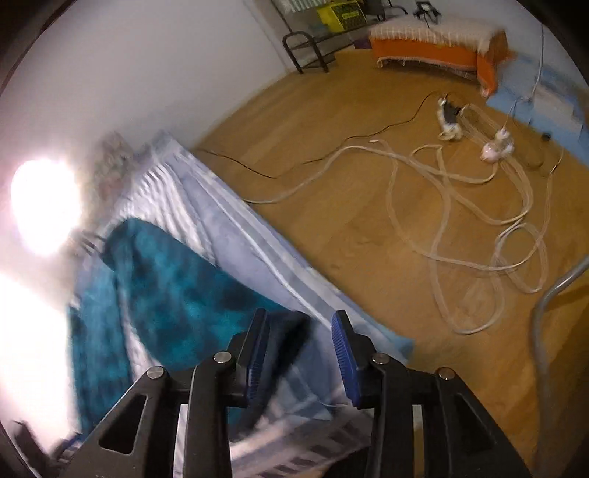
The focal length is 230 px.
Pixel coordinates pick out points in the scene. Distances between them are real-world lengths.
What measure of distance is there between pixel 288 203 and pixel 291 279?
0.558 m

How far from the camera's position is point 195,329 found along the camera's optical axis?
21.7 cm

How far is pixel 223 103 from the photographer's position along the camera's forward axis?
4.717 ft

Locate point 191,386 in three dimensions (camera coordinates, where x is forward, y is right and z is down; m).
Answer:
(0.060, -0.035, 0.044)

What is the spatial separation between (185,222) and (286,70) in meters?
1.972

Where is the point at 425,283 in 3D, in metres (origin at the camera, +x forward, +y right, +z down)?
(0.437, 0.288, 0.065)

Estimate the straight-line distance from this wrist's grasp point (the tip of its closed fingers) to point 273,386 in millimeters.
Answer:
73

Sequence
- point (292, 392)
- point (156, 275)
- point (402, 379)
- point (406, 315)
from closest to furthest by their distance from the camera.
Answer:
point (402, 379) → point (292, 392) → point (156, 275) → point (406, 315)

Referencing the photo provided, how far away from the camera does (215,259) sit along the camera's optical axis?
258 mm

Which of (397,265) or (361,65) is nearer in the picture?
(397,265)

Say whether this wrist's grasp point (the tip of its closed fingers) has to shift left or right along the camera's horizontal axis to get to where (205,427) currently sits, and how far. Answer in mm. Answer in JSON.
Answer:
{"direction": "left", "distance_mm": 26}

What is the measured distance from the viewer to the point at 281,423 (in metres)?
0.134

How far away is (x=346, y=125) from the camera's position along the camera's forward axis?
2.613 ft

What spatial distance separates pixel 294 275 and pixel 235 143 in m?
1.206

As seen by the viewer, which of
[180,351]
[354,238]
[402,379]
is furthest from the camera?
[354,238]

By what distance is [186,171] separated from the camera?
0.461 metres

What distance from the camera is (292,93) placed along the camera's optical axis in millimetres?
1209

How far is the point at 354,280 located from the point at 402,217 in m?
0.207

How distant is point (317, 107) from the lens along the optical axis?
38.24 inches

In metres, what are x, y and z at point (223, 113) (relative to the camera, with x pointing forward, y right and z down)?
(1.488, -0.575, -1.123)

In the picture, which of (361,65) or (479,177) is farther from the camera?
(361,65)

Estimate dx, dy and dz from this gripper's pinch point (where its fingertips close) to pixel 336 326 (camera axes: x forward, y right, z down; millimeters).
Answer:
(-28, 18, -2)

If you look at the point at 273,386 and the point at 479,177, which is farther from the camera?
the point at 479,177

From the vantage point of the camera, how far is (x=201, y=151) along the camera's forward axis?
1.345 metres

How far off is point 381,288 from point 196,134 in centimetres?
170.2

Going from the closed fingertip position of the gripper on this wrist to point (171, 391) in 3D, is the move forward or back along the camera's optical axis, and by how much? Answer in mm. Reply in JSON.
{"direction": "back", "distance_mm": 69}

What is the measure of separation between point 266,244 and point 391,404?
0.202 meters
